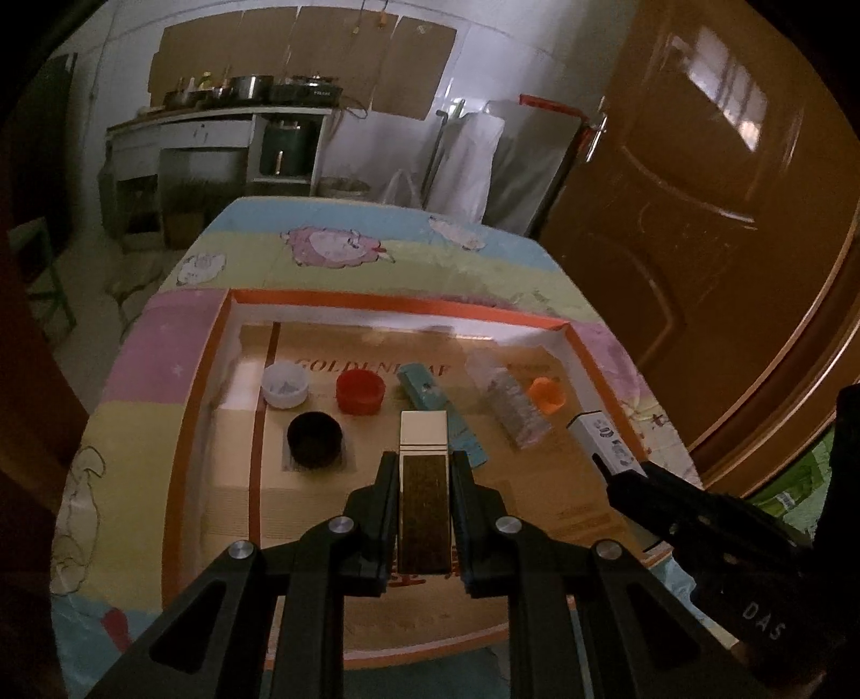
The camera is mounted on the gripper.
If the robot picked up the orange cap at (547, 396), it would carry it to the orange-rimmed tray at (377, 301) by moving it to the left in the frame.
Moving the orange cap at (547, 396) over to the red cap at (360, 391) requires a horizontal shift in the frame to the left.
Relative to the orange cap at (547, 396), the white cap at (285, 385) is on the left in the image.
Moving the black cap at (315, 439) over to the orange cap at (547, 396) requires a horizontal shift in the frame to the right.
